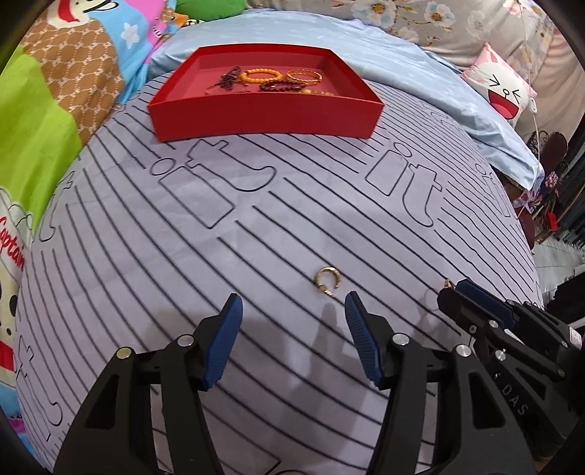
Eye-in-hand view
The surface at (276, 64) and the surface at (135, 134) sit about 273 millimeters from each other.
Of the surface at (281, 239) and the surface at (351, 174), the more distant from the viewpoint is the surface at (351, 174).
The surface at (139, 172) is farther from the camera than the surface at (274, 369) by 57 millimeters.
